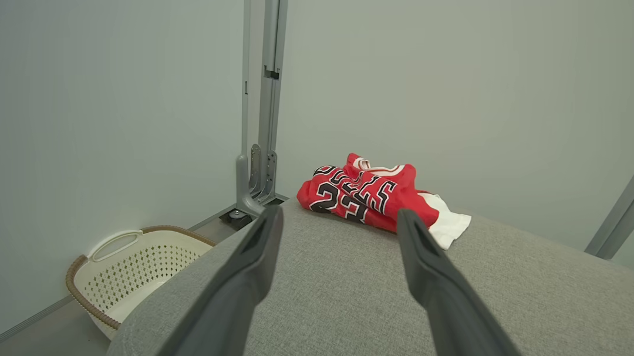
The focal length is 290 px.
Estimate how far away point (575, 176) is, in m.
0.63
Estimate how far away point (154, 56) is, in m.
0.53
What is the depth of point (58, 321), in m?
0.50
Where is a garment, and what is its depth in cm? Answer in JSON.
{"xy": [366, 197], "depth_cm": 37.2}
